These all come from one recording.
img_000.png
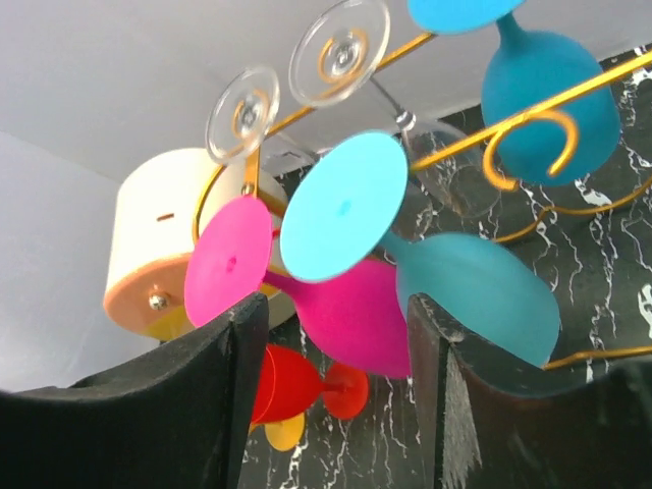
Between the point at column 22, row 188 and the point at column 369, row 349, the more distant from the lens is the point at column 22, row 188.
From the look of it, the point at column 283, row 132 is 28 inches from the camera.
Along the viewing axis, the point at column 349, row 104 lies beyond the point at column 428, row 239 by 16 inches.
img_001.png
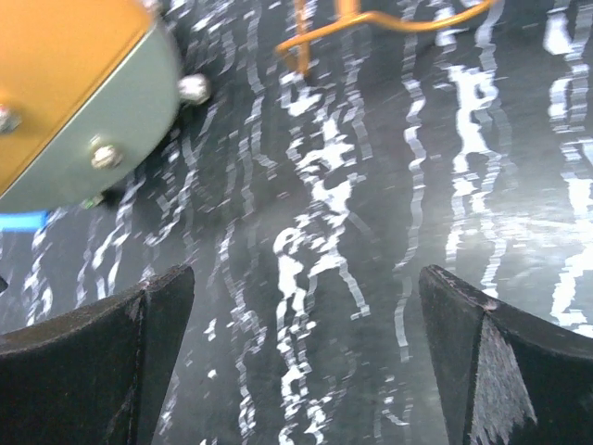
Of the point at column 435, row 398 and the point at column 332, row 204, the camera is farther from the point at column 332, row 204.
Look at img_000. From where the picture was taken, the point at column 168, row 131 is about 30 inches away.
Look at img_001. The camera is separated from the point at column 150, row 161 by 16 inches.
